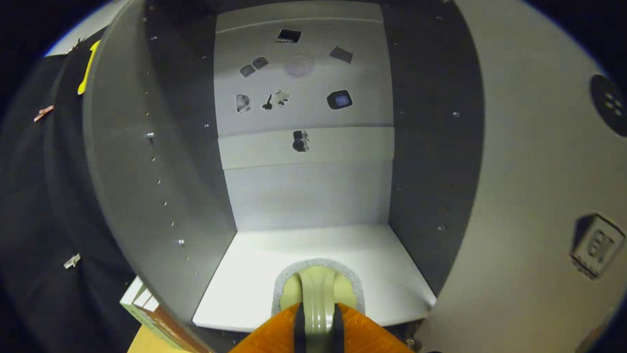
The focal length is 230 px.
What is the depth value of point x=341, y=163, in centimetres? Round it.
approx. 44 cm
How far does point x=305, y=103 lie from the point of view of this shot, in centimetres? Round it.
approx. 41 cm
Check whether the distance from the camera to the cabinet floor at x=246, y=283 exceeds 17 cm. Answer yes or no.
yes
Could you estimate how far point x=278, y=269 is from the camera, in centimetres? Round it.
approx. 34 cm
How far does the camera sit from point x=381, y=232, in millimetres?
approx. 432 mm
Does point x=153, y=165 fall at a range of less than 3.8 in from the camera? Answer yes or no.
no
